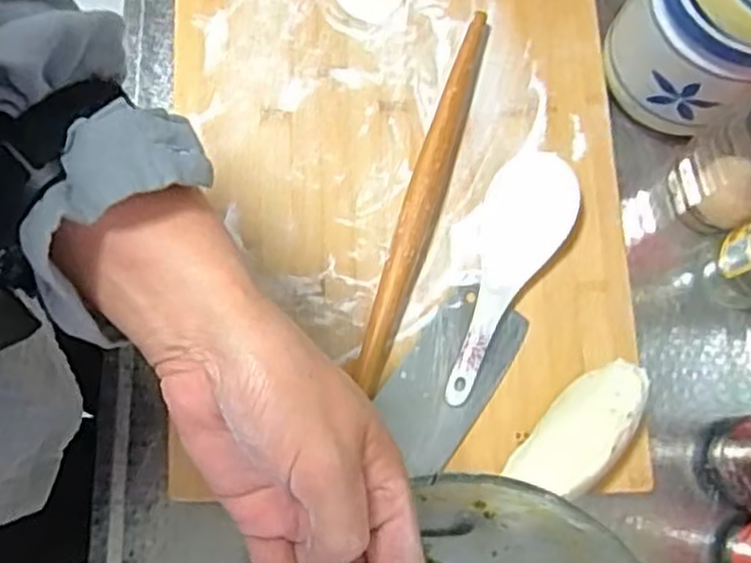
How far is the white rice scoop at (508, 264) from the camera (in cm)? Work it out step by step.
Endpoints: (563, 159), (444, 397)
Real size: about 20.4 cm
Size in the image = sqrt((563 - 444)^2 + (397 - 159)^2) = 266 px
Focal length: about 750 px
Depth = focal length * real size / size in the image = 750 * 20.4 / 266 = 57.5 cm
